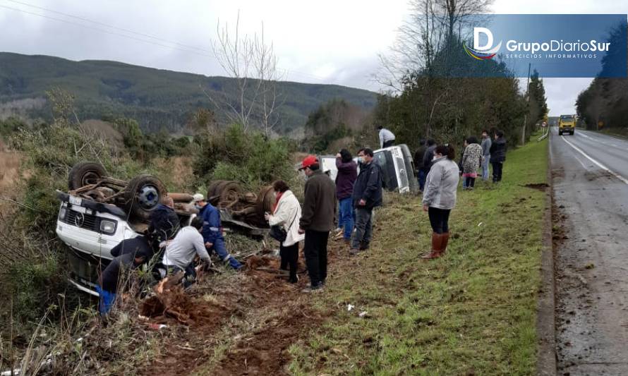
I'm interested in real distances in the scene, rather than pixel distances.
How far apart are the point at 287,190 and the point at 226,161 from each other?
7.04m

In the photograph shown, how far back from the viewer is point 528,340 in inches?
145

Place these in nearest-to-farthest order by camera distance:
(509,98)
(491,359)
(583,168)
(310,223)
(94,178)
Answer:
(491,359) < (310,223) < (94,178) < (583,168) < (509,98)

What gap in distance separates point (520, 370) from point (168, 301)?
3594mm

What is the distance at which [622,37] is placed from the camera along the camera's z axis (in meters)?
53.1

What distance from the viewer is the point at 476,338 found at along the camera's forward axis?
152 inches

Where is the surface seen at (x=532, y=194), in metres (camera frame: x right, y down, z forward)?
(4.99, 0.15, 10.30)

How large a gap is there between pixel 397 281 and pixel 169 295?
2809 mm

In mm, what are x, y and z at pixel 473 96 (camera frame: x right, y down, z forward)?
(7061, -4039, 20016)

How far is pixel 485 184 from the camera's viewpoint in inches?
493

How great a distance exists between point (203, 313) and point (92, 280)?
2300mm

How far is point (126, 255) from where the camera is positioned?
19.1ft

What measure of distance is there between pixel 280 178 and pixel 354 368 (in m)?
9.03

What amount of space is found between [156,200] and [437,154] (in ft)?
14.7

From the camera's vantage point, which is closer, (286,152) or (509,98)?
(286,152)

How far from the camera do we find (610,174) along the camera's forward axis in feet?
43.9

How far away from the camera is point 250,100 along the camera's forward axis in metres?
16.8

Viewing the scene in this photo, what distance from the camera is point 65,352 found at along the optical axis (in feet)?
12.9

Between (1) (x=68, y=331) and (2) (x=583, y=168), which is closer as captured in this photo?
(1) (x=68, y=331)

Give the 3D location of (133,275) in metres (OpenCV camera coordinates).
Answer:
(-2.14, 1.04, 5.35)

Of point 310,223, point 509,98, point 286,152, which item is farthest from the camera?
point 509,98

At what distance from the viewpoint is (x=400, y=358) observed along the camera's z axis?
3.73 metres

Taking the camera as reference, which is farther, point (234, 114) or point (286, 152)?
point (234, 114)
